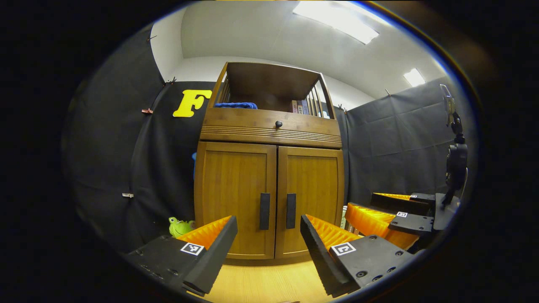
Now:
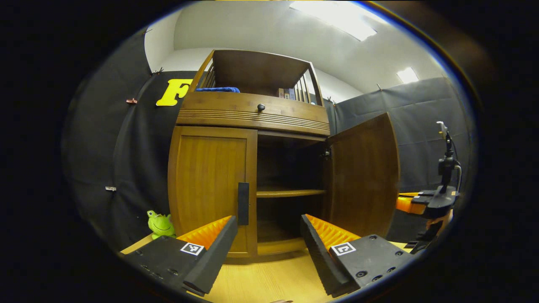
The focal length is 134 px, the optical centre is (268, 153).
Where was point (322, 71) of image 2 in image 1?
[331, 78]
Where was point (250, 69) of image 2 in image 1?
[263, 81]
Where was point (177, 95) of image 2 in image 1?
[193, 106]
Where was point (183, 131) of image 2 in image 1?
[208, 146]
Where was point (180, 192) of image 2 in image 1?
[205, 202]
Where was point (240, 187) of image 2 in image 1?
[262, 197]
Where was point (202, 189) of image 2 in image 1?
[227, 199]
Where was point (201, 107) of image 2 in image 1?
[223, 123]
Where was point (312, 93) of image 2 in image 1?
[323, 102]
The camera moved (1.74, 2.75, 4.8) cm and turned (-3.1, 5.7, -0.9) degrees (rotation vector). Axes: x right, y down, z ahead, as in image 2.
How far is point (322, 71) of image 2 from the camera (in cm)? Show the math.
Same point in image 1: (331, 78)
Lens distortion: too large to triangulate
Depth ~ 197.4 cm
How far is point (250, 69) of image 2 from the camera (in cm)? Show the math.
Same point in image 1: (263, 81)
Lens distortion: too large to triangulate
Depth ~ 71.7 cm
